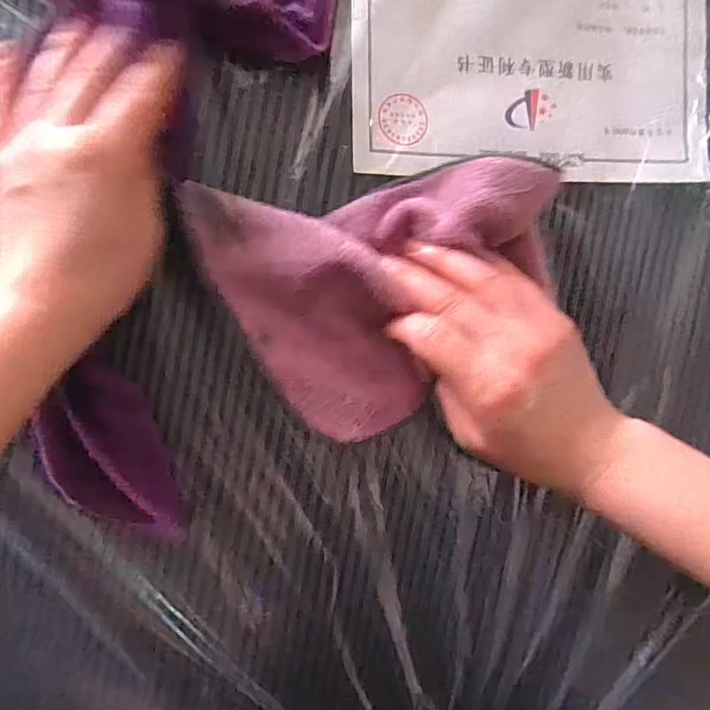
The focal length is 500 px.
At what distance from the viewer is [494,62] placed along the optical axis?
28.2 centimetres

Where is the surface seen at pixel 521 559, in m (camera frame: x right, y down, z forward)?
(0.101, 0.125, 0.302)

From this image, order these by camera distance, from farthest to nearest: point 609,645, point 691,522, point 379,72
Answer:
point 609,645, point 379,72, point 691,522

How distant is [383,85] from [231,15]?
84 mm

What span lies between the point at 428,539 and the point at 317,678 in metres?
0.10

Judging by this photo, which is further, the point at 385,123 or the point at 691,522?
the point at 385,123

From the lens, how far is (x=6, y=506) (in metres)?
0.26

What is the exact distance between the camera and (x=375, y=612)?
0.29 metres

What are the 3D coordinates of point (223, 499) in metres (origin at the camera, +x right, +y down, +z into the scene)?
(-0.073, 0.080, 0.274)

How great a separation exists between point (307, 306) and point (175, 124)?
0.12 m

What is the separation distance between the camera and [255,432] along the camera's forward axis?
0.905ft

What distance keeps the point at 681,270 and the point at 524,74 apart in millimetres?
317

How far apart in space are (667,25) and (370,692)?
0.43 meters

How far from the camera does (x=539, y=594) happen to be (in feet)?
1.01

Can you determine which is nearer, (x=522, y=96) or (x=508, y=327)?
(x=508, y=327)

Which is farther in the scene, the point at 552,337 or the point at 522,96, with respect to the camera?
the point at 522,96

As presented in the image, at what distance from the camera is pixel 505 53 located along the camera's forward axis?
0.28 metres

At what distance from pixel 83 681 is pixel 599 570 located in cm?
30.0

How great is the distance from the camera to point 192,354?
0.27 metres

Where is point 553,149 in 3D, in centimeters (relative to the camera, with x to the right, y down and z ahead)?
(11.5, -11.8, 28.6)

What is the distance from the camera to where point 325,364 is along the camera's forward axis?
0.27m

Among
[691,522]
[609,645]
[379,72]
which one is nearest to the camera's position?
[691,522]

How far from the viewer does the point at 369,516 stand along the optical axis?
0.28 meters
